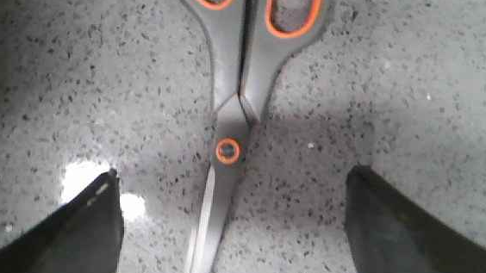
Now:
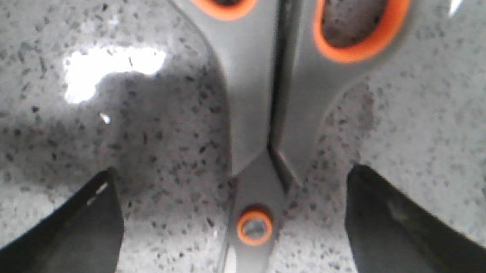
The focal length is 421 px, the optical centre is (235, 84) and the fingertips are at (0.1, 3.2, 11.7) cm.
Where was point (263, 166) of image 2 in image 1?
[234, 105]
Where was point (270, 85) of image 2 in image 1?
[239, 48]
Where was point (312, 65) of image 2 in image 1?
[265, 40]
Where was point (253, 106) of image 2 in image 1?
[228, 62]
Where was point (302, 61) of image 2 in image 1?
[259, 36]
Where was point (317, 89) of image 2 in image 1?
[269, 55]
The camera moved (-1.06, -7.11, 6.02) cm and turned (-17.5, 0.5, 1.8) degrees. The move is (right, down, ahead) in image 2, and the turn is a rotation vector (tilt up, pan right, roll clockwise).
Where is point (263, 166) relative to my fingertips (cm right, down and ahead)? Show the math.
Same point in image 1: (234, 105)
Lens distortion: small
Without the rotation = (234, 105) rotated by (17.5, -0.5, -1.8) degrees = (229, -26)
Disparity in y = -26 - 166 = -192 px
Pixels from centre = -26 - 84 = -110 px
Depth = (focal length * move down - pixels from centre * move ahead) / disparity = (421 * (-7.11) - (-110) * 6.02) / (-192) = (-2993.31 - (-662.2)) / (-192) = -2331.11 / (-192) = 12.1 cm
Right of the camera = (x - centre x) * depth / focal length = (263 - 235) * 12.1 / 421 = 0.8 cm
Down from the camera = (y - centre y) * depth / focal length = (166 - 84) * 12.1 / 421 = 2.4 cm
Offset = (right, down, depth) - fingertips = (0.8, 2.4, 12.1) - (0.1, 3.2, 11.7) = (0.7, -0.8, 0.4) cm
Would the fingertips close on that exact spot? maybe
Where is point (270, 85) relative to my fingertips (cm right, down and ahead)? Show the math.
Same point in image 1: (239, 48)
Lens distortion: small
Without the rotation = (239, 48) rotated by (17.5, -0.5, -1.8) degrees = (232, -89)
Disparity in y = -89 - 85 = -174 px
Pixels from centre = -89 - 84 = -173 px
Depth = (focal length * move down - pixels from centre * move ahead) / disparity = (421 * (-7.11) - (-173) * 6.02) / (-174) = (-2993.31 - (-1041.46)) / (-174) = -1951.85 / (-174) = 11.2 cm
Right of the camera = (x - centre x) * depth / focal length = (270 - 235) * 11.2 / 421 = 0.9 cm
Down from the camera = (y - centre y) * depth / focal length = (85 - 84) * 11.2 / 421 = 0.0 cm
Offset = (right, down, depth) - fingertips = (0.9, 0.0, 11.2) - (0.1, 3.2, 11.7) = (0.8, -3.2, -0.5) cm
Would the fingertips close on that exact spot? no
